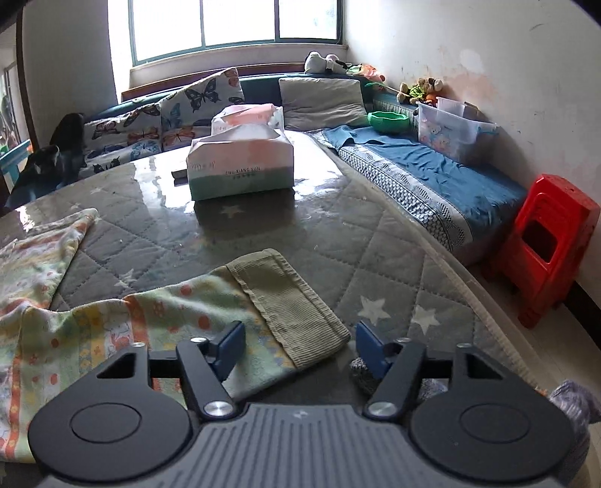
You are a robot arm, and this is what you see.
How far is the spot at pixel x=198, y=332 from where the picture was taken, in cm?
~17.4cm
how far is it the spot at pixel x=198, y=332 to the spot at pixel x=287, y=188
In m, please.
~0.207m
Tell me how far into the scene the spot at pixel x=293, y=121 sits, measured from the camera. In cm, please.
~168.6cm
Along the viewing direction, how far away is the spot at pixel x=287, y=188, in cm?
~32.4cm
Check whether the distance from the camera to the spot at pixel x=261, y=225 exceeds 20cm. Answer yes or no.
Yes
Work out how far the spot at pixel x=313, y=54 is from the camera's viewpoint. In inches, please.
~66.5in
